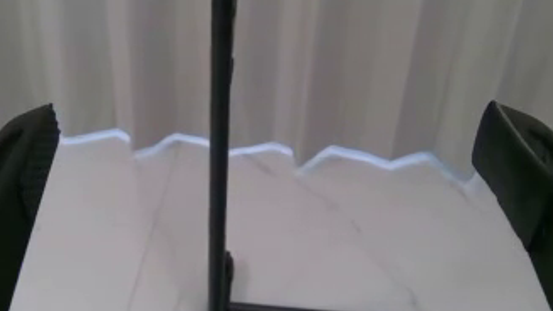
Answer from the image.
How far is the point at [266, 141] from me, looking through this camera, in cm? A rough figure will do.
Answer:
143 cm, roughly.
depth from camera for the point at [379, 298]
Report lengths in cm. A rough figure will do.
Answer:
I'd say 105 cm.
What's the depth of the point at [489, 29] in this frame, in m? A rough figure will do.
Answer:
Around 1.24 m.
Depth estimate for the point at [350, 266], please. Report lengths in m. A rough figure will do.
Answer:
The depth is 1.12 m.
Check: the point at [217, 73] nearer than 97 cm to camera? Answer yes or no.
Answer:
yes
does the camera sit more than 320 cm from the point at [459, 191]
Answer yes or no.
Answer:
no
